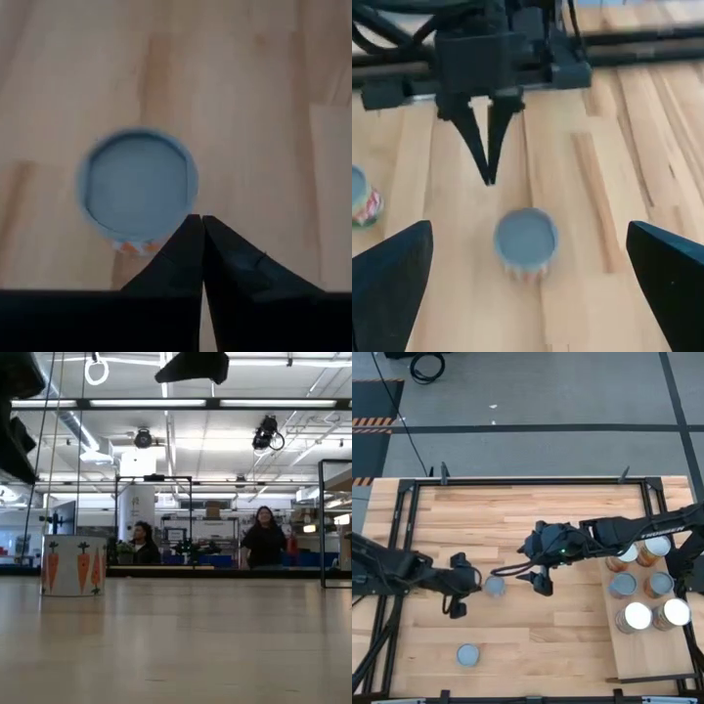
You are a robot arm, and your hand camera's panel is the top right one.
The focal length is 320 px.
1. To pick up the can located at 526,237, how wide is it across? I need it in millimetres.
around 64 mm
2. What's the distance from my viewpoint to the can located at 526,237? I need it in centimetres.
around 32.3 cm
